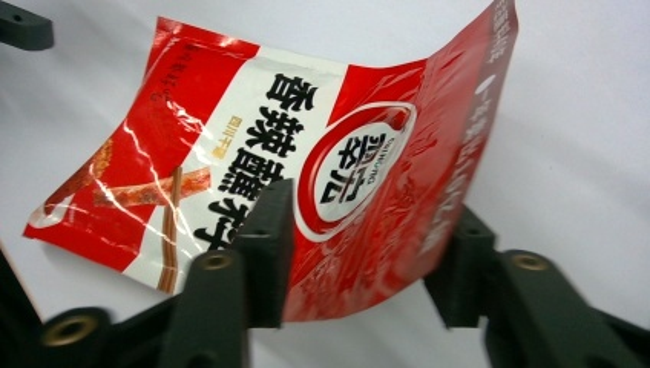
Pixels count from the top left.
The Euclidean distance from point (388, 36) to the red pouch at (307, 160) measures 4.3 inches.
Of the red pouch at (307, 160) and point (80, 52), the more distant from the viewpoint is point (80, 52).
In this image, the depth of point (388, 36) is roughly 8.5 inches.
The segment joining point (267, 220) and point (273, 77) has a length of 5.2 inches.
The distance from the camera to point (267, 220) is 3.2 inches.
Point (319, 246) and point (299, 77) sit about 4.0 inches from each other.
